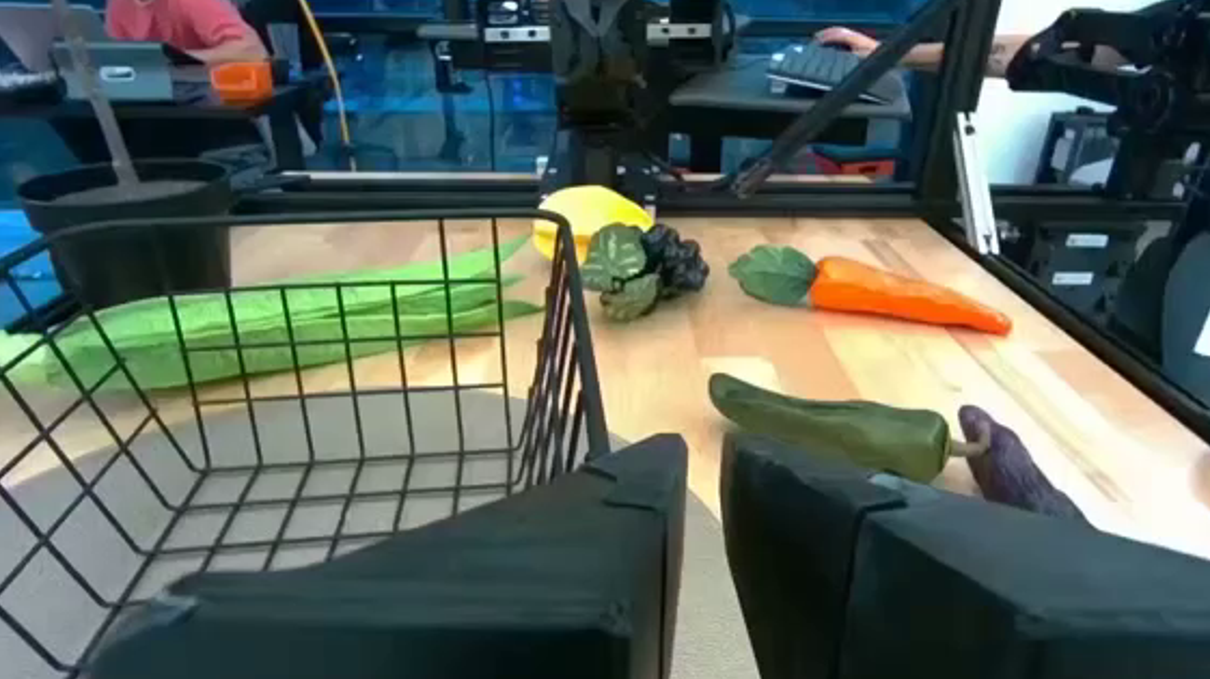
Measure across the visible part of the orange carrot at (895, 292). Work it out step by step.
Real span ≈ 13.4 cm
Edges: (813, 280), (982, 305)
Apparent span = √((982 − 813)² + (305 − 280)²) = 171 px
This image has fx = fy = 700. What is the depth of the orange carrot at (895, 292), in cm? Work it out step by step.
Distance = focal length × real span / apparent span = 700 × 13.4 / 171 = 54.9 cm
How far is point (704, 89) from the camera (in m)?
1.264
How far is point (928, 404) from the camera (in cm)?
45.7
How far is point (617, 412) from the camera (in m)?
0.441
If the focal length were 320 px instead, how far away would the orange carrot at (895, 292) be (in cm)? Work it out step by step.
Distance = focal length × real span / apparent span = 320 × 13.4 / 171 = 25.1 cm
